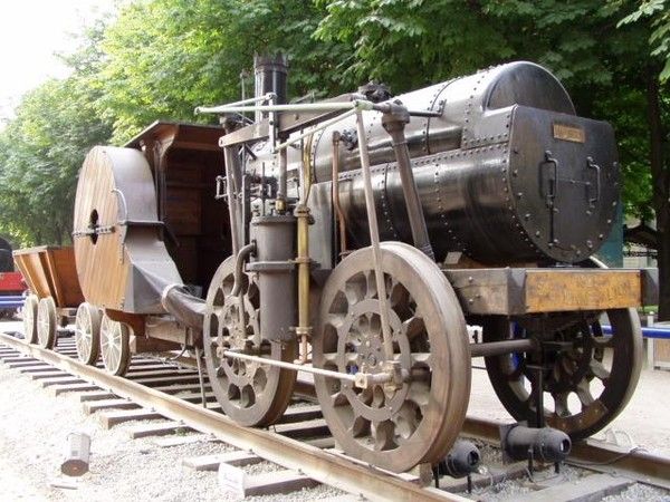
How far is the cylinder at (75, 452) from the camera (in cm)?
461.7
